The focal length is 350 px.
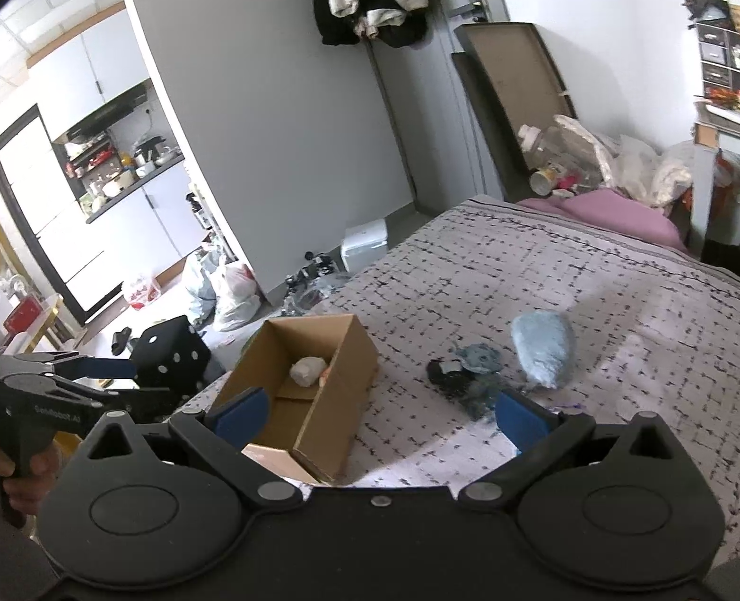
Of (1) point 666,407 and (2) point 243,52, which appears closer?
(1) point 666,407

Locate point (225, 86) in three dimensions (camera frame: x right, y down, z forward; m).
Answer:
(-0.575, -0.842, 1.118)

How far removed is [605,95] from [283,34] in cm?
122.6

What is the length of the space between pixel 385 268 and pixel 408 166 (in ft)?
4.069

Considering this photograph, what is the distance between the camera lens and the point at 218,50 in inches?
40.42

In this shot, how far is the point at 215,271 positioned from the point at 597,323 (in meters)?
1.495

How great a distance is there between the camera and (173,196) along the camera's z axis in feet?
7.075

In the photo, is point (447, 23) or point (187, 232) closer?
point (447, 23)

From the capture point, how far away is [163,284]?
2.308m

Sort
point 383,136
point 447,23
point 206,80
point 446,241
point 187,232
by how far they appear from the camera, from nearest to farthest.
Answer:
point 446,241
point 447,23
point 206,80
point 383,136
point 187,232

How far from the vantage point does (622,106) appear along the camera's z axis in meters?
0.695

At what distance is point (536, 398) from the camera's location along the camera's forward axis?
35.2 centimetres

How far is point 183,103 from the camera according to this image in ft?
3.473

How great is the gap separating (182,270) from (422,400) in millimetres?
2462

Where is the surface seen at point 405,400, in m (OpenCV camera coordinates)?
(0.045, 0.125, 0.429)

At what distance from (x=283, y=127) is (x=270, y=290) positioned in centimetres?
73.1

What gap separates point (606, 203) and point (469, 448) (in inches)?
22.32

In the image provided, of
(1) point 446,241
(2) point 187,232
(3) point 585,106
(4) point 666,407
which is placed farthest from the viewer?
(2) point 187,232

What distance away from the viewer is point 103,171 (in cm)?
203.4

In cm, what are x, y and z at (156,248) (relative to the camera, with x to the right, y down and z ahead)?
(-156.3, -38.2, 223.1)

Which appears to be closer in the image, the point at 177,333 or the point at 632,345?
the point at 632,345

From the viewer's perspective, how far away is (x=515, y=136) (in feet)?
2.394

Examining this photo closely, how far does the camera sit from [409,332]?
1.714 ft
